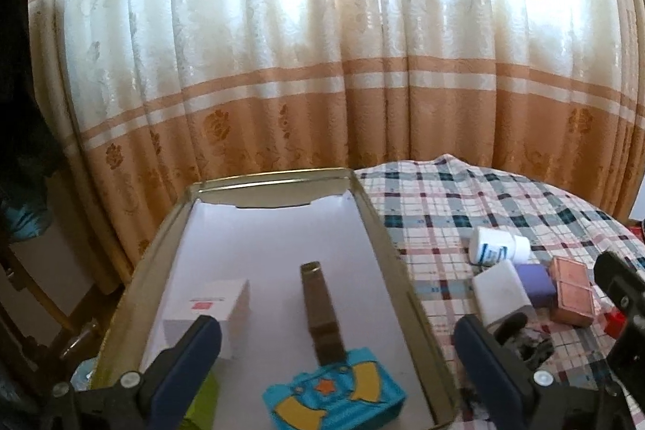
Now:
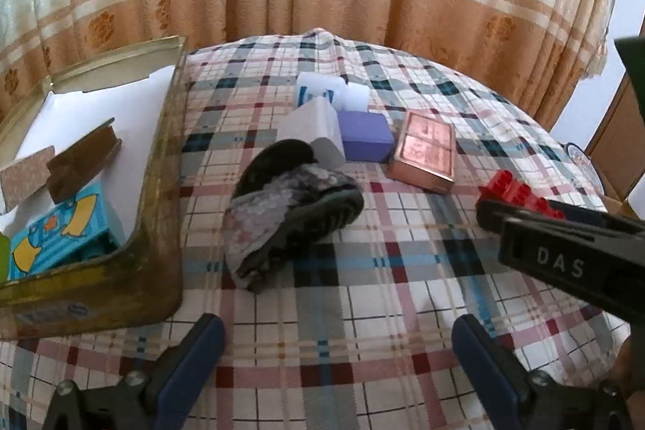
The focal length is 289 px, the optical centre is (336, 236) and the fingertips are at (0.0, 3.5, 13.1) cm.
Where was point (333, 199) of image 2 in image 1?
[541, 353]
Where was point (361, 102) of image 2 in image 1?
[525, 254]
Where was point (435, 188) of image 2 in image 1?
[581, 324]
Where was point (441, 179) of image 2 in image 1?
[586, 318]
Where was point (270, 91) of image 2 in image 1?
[438, 235]
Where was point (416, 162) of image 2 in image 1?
[572, 307]
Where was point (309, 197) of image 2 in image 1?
[528, 353]
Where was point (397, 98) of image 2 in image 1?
[536, 236]
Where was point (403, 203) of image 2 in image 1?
[563, 340]
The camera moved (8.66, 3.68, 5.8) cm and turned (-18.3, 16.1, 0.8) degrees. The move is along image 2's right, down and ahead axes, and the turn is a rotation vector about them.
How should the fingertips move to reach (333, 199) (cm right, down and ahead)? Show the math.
Match in image 1: (541, 353)
Lens distortion: too large to triangulate
Depth by eye ~ 12.7 cm
Right of the camera = (x - centre x) * depth / focal length = (333 - 336) * 12.7 / 289 = -0.1 cm
Down from the camera = (y - centre y) * depth / focal length = (199 - 236) * 12.7 / 289 = -1.6 cm
Offset = (right, down, depth) - fingertips = (-0.1, -1.6, 12.7) - (0.0, 3.5, 13.1) = (-0.1, -5.1, -0.4) cm
If I closed now, would that point be between the fingertips? no
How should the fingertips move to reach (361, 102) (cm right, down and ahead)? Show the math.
Match in image 1: (525, 254)
Lens distortion: too large to triangulate
Depth by eye ~ 19.8 cm
Right of the camera ~ 1.9 cm
Down from the camera ~ -10.0 cm
Offset = (right, down, depth) - fingertips = (1.9, -10.0, 19.8) - (0.0, 3.5, 13.1) = (1.9, -13.5, 6.7) cm
If I closed now, would that point be between the fingertips? no
